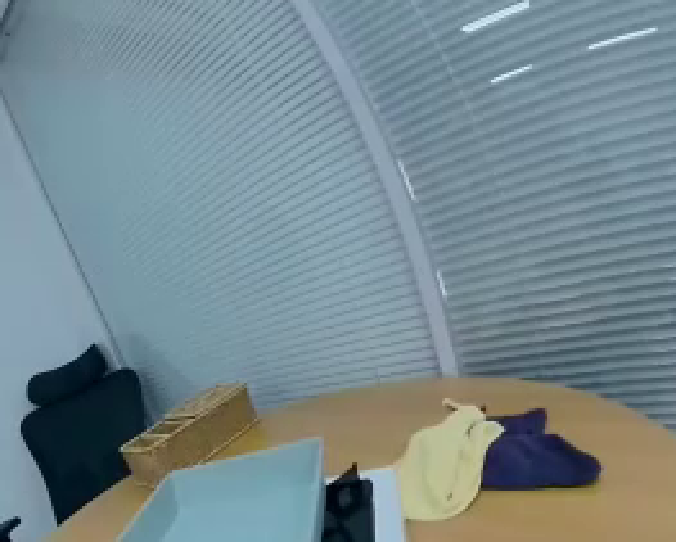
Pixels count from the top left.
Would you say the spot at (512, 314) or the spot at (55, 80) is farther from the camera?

the spot at (55, 80)

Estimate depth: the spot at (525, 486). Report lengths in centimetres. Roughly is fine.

about 35 cm

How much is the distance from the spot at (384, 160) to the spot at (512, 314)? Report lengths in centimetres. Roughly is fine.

about 34 cm

